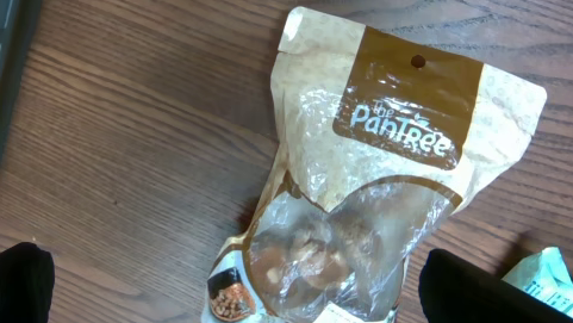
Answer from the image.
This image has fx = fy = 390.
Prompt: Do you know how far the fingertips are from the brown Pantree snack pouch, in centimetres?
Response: Around 15.6 cm.

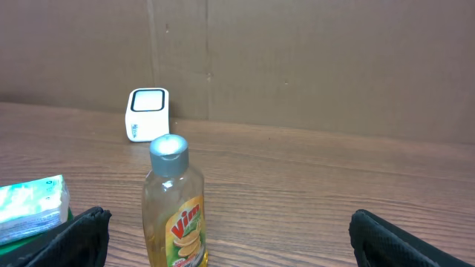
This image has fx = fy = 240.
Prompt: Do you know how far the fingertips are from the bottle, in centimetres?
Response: Around 11.6 cm.

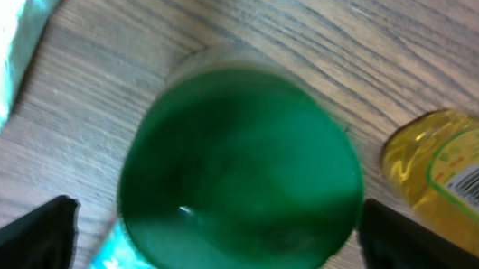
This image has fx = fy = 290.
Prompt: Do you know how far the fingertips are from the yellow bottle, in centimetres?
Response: Around 11.1 cm.

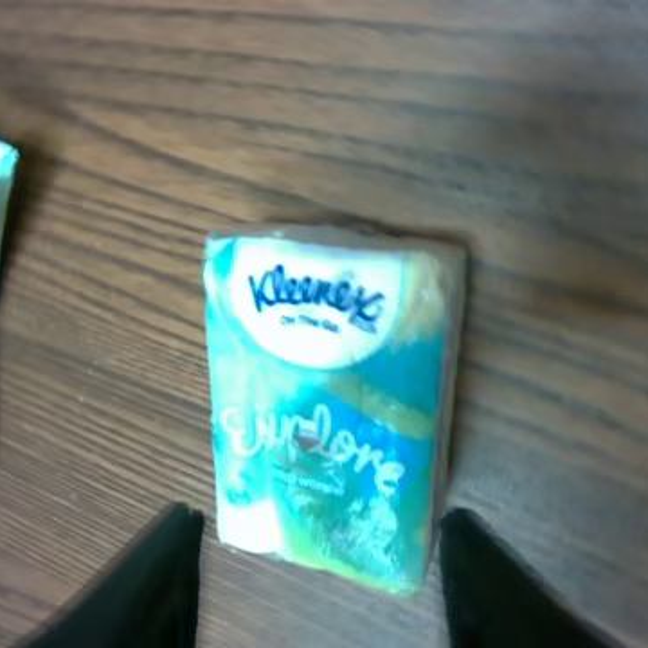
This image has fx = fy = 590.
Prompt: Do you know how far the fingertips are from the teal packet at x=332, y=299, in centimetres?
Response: Around 4.1 cm.

